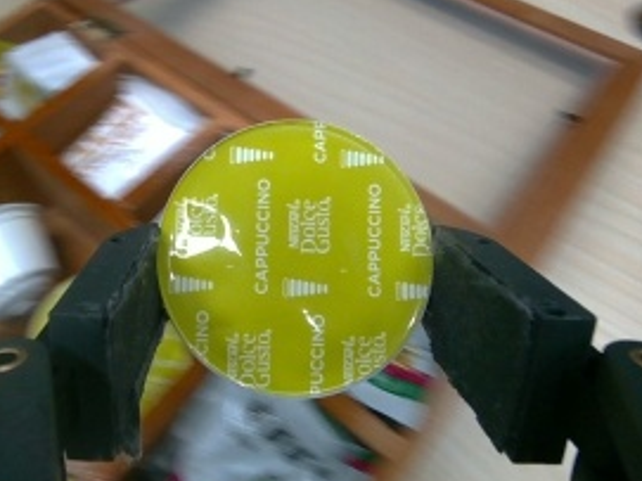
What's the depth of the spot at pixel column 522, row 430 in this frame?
7.5 centimeters
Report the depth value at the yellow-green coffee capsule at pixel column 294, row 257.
8.7 centimeters
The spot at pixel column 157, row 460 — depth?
15.2 centimeters
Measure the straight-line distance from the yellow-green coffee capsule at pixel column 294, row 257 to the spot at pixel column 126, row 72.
18.0 centimeters
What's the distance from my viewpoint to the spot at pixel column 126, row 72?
22.4 centimeters
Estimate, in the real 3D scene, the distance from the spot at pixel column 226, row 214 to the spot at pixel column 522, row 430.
5.4 centimeters
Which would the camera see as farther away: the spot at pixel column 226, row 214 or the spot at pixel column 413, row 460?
the spot at pixel column 413, row 460
